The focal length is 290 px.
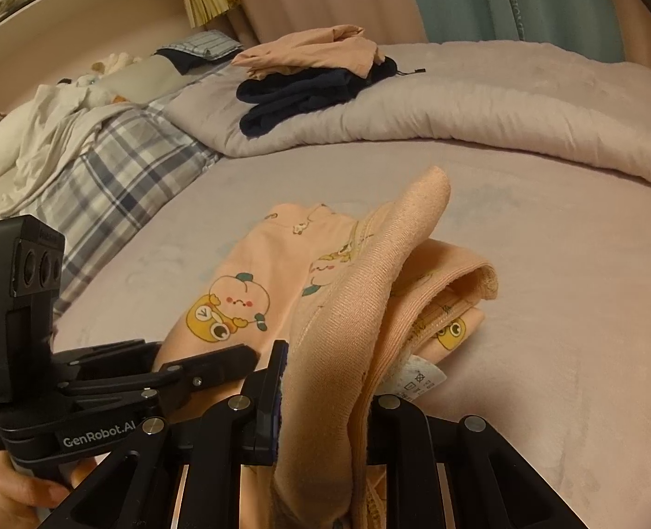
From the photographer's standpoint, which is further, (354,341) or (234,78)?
(234,78)

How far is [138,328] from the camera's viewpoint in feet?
0.88

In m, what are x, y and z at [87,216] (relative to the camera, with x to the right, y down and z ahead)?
(-0.478, -0.102, 0.422)

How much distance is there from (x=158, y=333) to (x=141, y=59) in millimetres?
1050

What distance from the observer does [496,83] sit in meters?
0.32

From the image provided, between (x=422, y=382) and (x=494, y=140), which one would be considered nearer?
(x=422, y=382)

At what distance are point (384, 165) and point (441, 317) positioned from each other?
260 millimetres

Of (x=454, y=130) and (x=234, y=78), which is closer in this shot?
(x=454, y=130)

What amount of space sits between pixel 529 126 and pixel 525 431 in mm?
299

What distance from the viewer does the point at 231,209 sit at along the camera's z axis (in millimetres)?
376

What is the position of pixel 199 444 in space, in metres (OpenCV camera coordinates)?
(-0.032, 0.047, 0.058)

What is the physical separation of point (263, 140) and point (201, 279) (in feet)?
1.04

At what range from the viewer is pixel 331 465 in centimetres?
6.7

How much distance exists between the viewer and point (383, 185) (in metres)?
0.30

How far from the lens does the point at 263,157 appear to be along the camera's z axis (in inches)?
19.14

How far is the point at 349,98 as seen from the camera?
38.6 centimetres

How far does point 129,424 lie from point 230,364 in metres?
0.07

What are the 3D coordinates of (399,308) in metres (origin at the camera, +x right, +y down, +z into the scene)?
(0.024, 0.014, 0.091)

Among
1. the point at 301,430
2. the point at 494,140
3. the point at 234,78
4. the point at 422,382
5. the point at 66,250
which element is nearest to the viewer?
the point at 301,430

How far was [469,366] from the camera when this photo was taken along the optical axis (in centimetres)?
14.2

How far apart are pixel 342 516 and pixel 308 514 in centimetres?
1.1

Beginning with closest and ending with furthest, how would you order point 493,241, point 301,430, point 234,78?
1. point 301,430
2. point 493,241
3. point 234,78

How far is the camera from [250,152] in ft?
1.68
